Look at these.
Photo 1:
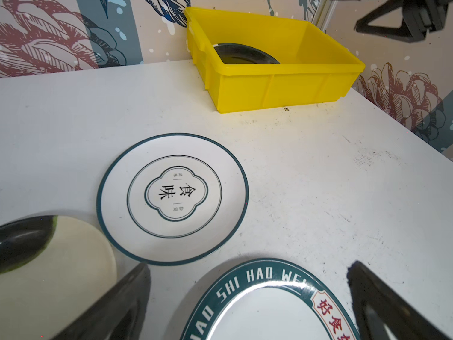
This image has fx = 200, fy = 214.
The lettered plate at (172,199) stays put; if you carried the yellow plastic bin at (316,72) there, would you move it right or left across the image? Left
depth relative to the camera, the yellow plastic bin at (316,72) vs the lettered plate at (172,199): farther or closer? Farther
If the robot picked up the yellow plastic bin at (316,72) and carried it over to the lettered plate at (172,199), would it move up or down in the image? Down
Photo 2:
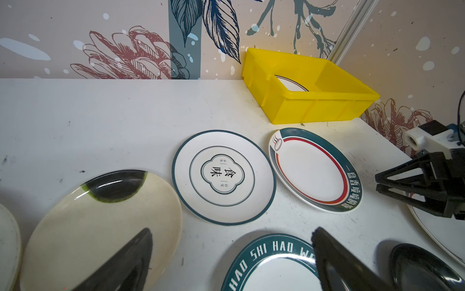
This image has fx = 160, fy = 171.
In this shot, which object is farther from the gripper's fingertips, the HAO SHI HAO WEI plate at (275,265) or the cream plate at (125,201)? The cream plate
